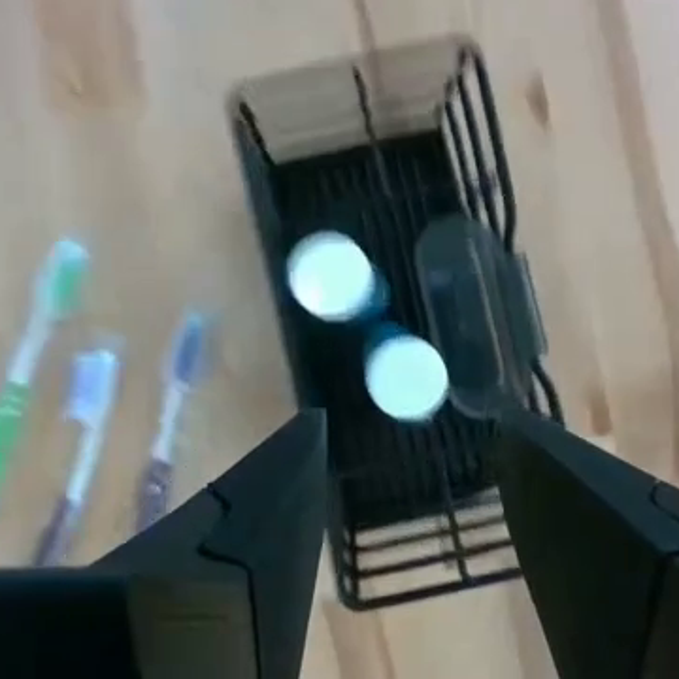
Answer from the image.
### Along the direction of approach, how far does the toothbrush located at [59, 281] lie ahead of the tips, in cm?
16.1 cm

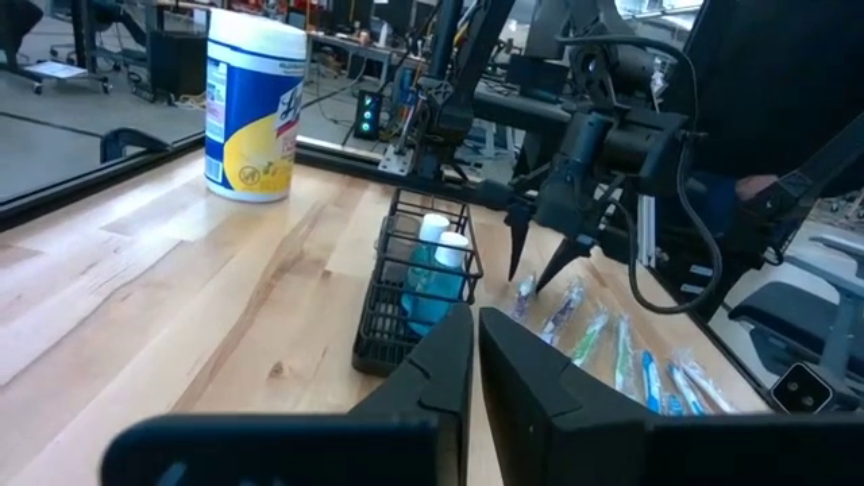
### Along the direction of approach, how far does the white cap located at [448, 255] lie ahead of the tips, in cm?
26.3 cm

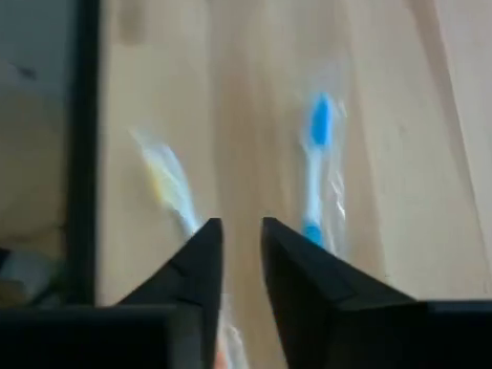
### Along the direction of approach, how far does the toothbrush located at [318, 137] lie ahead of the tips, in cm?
7.3 cm

